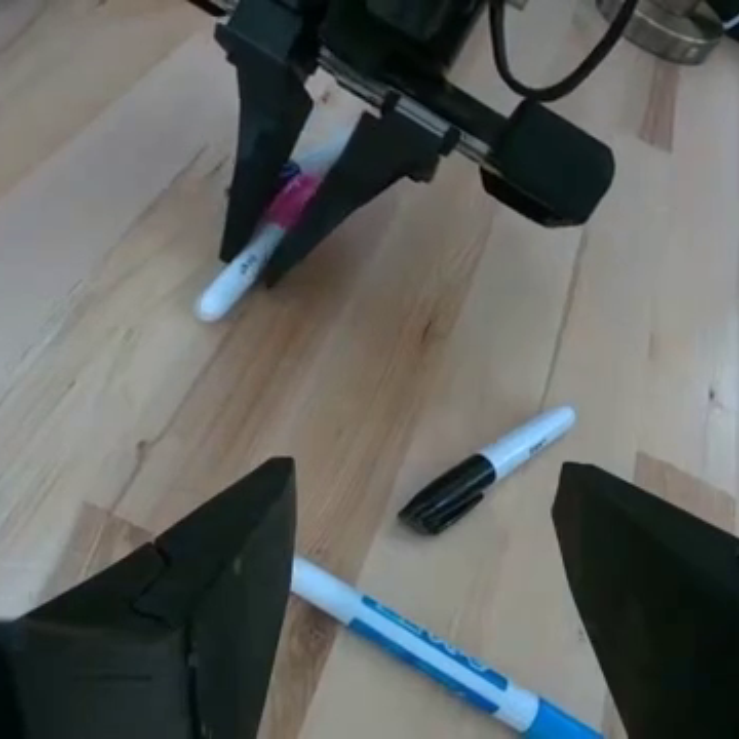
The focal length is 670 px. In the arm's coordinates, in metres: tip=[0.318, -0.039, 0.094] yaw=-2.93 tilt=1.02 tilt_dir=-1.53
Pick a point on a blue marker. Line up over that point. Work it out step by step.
Blue marker: pixel (409, 643)
Spot straight below the gripper: (310, 655)
Gap right in the image ≈ 0.027 m
Gap up in the image ≈ 0.003 m
Image right, in the arm's axes = (cos(yaw), sin(yaw)) = (cos(-2.93), sin(-2.93)) = (-0.978, -0.210)
Image up, in the arm's axes = (-sin(yaw), cos(yaw)) = (0.210, -0.978)
Move = gap right × image right + gap up × image up = 0.027 × (-0.978, -0.210) + 0.003 × (0.210, -0.978) = (-0.026, -0.009) m
Goal = tip + move = (0.318, -0.039) + (-0.026, -0.009) = (0.292, -0.048) m
Length of the move = √((-0.026)² + (-0.009)²) = 0.028 m
Lined up before the move (within 0.02 m)? 0.028 ≥ 0.02, so no
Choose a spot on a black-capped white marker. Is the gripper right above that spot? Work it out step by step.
Black-capped white marker: pixel (450, 495)
Spot straight below the gripper: (310, 655)
Gap right in the image ≈ 0.042 m
Gap up in the image ≈ 0.050 m
Image right, in the arm's axes = (cos(yaw), sin(yaw)) = (cos(-2.93), sin(-2.93)) = (-0.978, -0.210)
Image up, in the arm's axes = (-sin(yaw), cos(yaw)) = (0.210, -0.978)
Move = gap right × image right + gap up × image up = 0.042 × (-0.978, -0.210) + 0.050 × (0.210, -0.978) = (-0.031, -0.058) m
Goal = tip + move = (0.318, -0.039) + (-0.031, -0.058) = (0.287, -0.097) m
Length of the move = √((-0.031)² + (-0.058)²) = 0.066 m
Lined up (within 0.02 m)? 0.066 ≥ 0.02, so no
